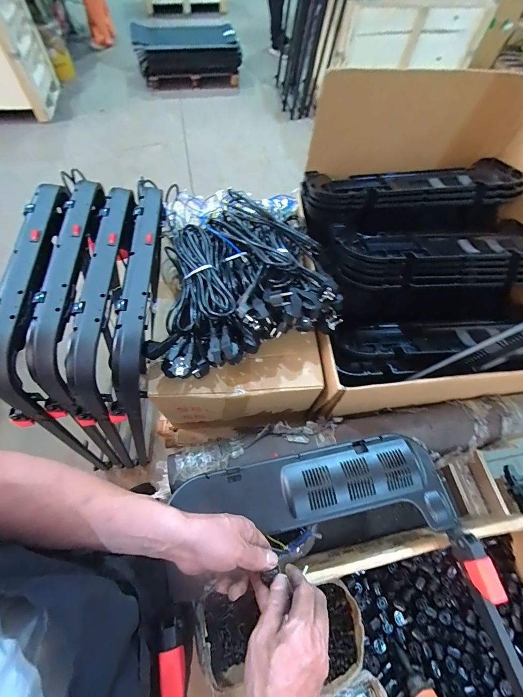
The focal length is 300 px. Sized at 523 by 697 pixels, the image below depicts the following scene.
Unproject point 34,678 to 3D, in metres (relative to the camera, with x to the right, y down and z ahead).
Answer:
(-0.179, 0.260, 0.240)

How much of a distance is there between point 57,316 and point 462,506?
37.76 inches

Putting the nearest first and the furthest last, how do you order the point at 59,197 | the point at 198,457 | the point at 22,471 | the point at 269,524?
the point at 22,471 → the point at 269,524 → the point at 198,457 → the point at 59,197

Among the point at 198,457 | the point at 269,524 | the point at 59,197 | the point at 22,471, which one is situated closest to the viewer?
the point at 22,471

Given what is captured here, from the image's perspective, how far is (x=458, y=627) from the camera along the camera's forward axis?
58.4cm

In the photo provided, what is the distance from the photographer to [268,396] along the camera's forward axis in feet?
1.94

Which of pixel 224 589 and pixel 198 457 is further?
pixel 198 457

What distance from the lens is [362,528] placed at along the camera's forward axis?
72.8cm

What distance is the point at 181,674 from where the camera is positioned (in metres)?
0.40

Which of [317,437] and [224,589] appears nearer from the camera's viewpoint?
[224,589]

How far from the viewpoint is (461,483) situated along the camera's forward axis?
2.501 ft

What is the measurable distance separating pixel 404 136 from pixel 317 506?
833 millimetres

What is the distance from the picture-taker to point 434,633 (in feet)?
1.91

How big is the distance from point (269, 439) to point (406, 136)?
769mm

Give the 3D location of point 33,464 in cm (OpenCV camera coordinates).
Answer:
(-27.7, 14.1, 37.0)

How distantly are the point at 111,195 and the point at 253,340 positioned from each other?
42.9cm

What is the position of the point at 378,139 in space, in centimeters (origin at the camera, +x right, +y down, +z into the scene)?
(27.7, -49.4, 71.9)

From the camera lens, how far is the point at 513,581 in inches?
23.93

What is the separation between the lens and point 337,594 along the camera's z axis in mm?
598

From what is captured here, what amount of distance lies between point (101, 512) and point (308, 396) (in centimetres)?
38.9

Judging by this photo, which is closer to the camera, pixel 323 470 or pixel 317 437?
pixel 323 470

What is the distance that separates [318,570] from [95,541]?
1.187 ft

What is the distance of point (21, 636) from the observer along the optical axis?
24.9 cm
